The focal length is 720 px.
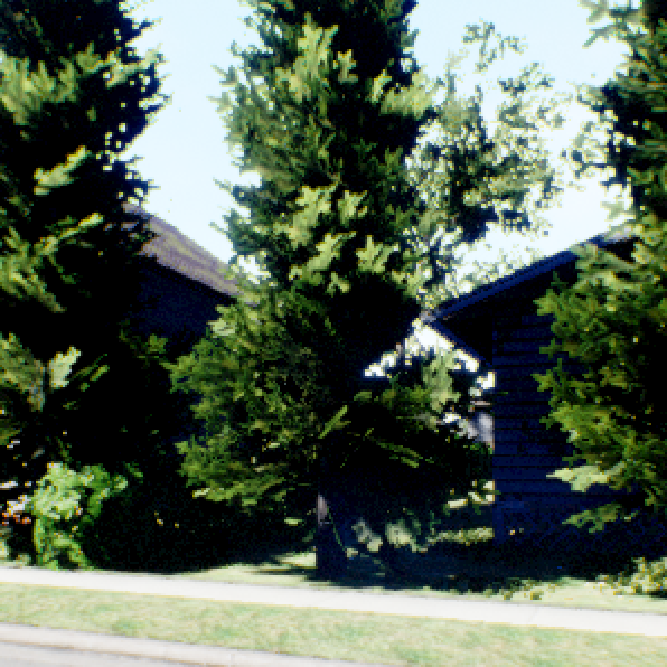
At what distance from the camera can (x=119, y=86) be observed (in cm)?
1311

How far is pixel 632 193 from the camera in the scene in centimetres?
977

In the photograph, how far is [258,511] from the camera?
32.4 ft

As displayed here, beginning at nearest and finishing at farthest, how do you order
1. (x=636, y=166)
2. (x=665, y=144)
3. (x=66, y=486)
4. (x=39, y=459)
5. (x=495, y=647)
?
(x=495, y=647)
(x=665, y=144)
(x=636, y=166)
(x=66, y=486)
(x=39, y=459)

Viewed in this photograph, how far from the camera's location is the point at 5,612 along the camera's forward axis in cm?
670

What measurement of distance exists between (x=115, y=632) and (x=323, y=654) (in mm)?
1933

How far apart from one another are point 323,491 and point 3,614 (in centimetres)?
472

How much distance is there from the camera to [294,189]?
10.4 m

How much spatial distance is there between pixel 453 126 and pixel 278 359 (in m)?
23.0

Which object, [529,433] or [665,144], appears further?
[529,433]

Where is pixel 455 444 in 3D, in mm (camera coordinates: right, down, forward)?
(1847, 1731, 10583)

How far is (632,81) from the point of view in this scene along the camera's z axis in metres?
9.62

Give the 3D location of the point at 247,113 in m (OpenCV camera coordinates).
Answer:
(-1.21, -3.02, 10.88)

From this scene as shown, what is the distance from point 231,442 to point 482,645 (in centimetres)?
643

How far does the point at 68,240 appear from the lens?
1213 centimetres

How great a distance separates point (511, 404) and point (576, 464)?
158 centimetres

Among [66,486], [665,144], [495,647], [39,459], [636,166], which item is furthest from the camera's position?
[39,459]

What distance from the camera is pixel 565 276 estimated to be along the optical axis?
513 inches

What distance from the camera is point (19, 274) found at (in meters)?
11.3

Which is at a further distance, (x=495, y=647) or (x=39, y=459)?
(x=39, y=459)

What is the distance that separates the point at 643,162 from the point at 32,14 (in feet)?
33.4

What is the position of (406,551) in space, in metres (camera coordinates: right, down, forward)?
(1.32, 3.98, 12.37)
